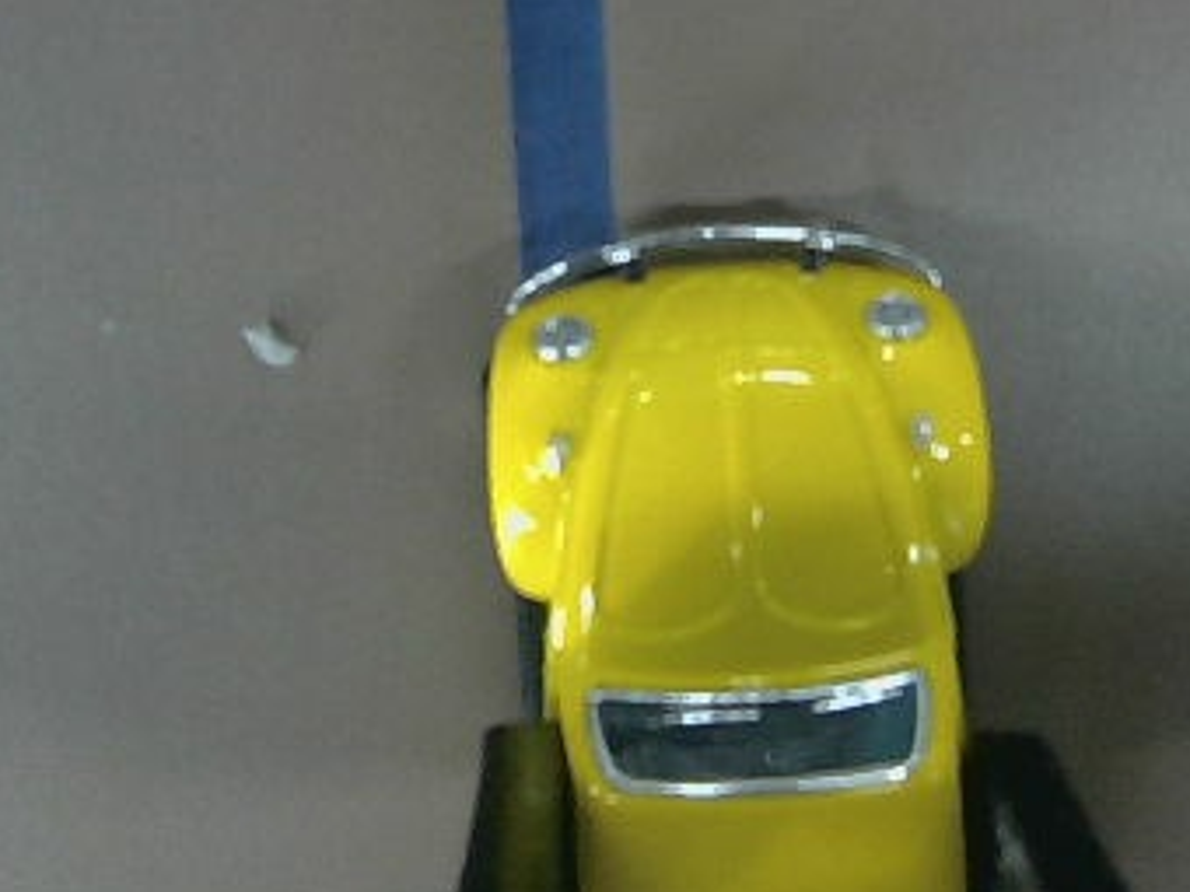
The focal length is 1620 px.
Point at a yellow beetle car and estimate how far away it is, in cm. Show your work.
Location: (736, 407)
Edges: (544, 655), (953, 648)
Size in pixels = √((953 − 544)² + (655 − 648)²) = 409 px
Real size ≈ 3.6 cm
Distance from the camera = focal length × real size ÷ size in pixels = 1620 × 3.6 ÷ 409 = 14.3 cm
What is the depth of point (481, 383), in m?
0.170
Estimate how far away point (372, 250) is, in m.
0.168
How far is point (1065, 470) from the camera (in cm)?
17.4
